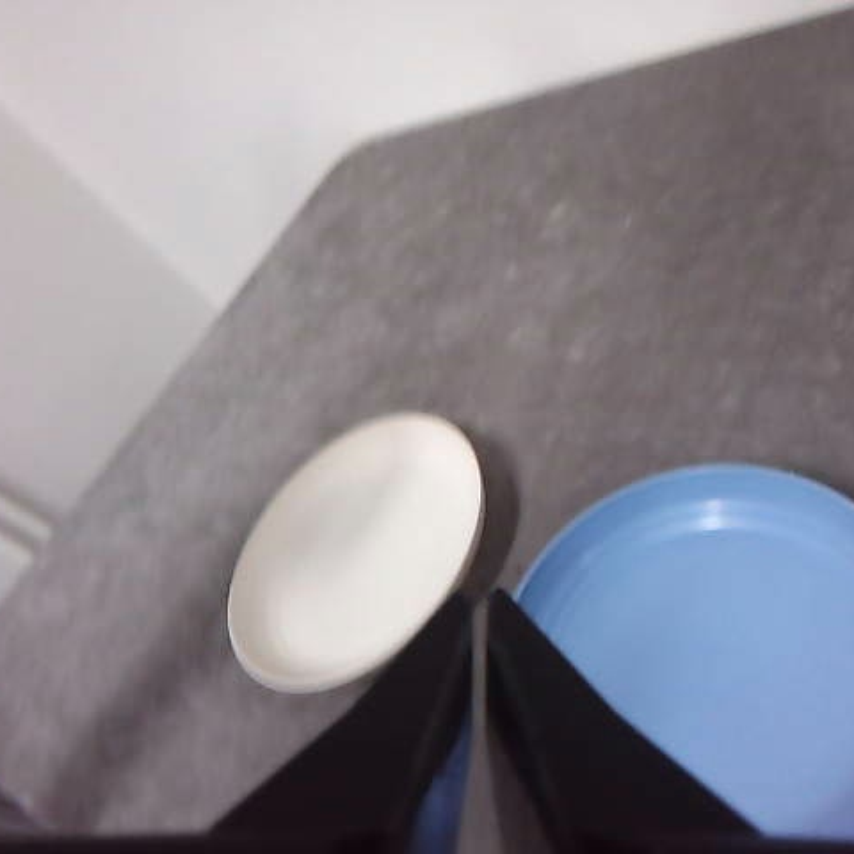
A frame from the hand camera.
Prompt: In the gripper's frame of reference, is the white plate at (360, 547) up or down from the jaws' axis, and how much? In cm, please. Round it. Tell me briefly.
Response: Shift 20 cm down.

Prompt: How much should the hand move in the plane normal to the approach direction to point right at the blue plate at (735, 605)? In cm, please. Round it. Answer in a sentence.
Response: It's 12 cm right and 14 cm down in the gripper's frame.

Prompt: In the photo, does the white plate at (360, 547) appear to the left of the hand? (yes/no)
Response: Yes

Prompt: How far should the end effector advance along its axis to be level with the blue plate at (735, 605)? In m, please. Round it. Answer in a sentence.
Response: The along-axis distance from the fingertips to the blue plate at (735, 605) works out to 0.22 m.

